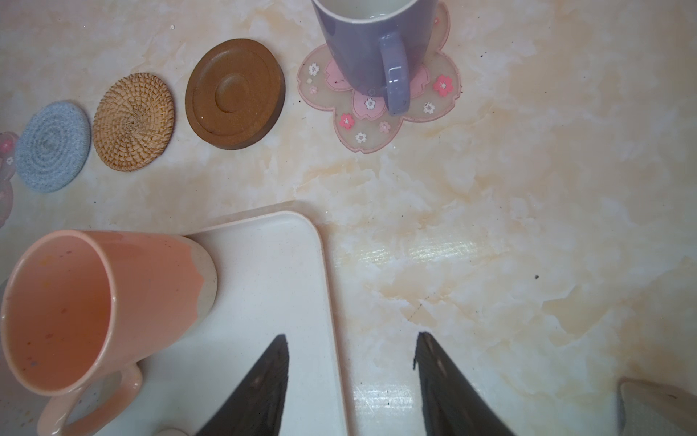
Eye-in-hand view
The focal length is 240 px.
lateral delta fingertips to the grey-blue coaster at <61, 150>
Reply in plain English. Relative to the jaws, the side-to-side position of the grey-blue coaster at <61, 150> is 34.2 cm left.
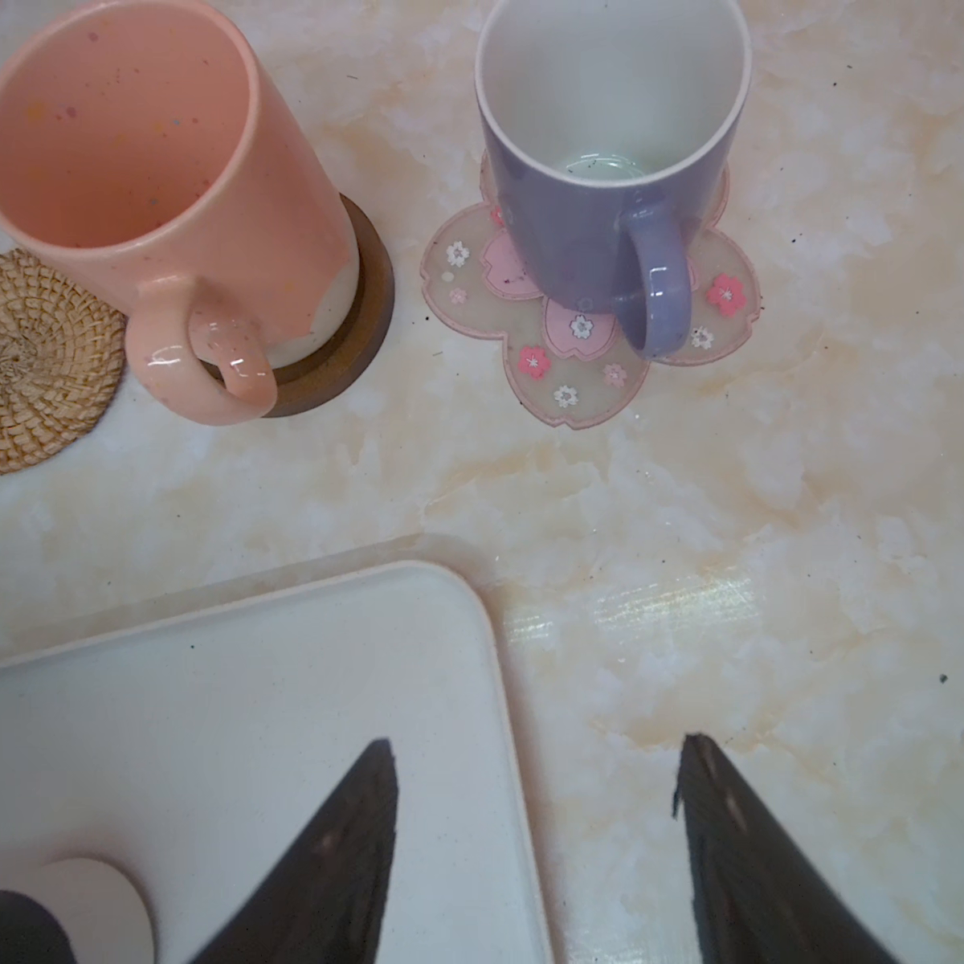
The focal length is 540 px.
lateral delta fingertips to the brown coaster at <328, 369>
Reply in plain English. Relative to the jaws, the side-to-side position of the brown coaster at <328, 369> is 9.2 cm left.
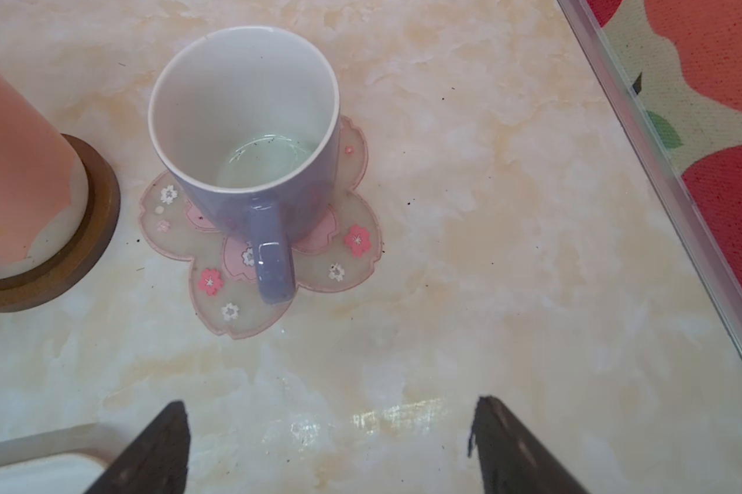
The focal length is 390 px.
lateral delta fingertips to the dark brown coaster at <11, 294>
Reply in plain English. Relative to the jaws, the side-to-side position of the dark brown coaster at <11, 294> is 18.1 cm left.
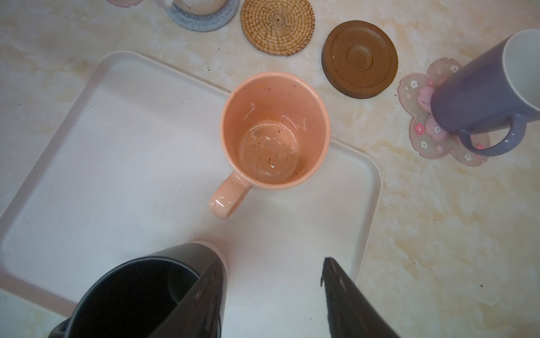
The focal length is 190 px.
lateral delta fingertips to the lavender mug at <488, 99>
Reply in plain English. Relative to the jaws, the side-to-side position of the lavender mug at <488, 99> is 23.2 cm right.
